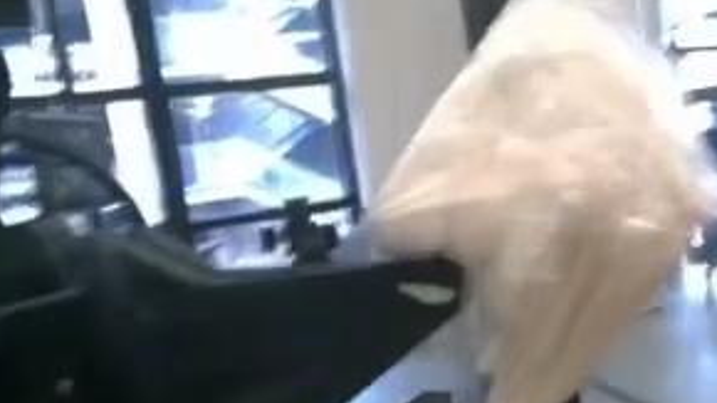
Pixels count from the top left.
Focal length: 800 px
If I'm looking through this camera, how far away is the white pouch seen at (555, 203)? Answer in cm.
About 14.1 cm.

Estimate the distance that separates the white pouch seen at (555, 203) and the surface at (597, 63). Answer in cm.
That's roughly 3.0 cm.

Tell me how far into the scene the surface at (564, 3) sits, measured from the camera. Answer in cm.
About 16.8 cm from the camera.

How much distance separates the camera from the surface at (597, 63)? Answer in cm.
Approximately 15.1 cm.

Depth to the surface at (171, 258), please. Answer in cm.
I'd estimate 17.4 cm.

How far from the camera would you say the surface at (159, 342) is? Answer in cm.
About 16.6 cm.

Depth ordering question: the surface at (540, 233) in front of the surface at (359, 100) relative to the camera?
yes

